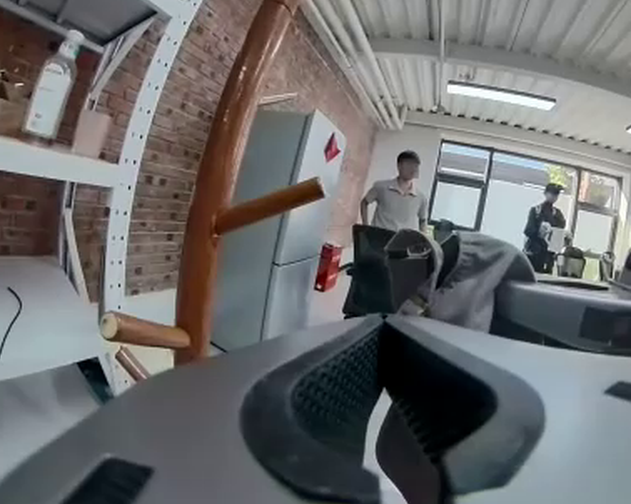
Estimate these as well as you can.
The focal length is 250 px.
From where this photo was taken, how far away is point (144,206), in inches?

about 47.4in

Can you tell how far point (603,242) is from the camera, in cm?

about 240.1cm

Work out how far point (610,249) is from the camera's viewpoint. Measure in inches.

about 92.4in

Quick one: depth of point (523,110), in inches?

about 88.7in

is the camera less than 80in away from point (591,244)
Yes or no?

no

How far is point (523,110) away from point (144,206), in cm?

about 409.8cm

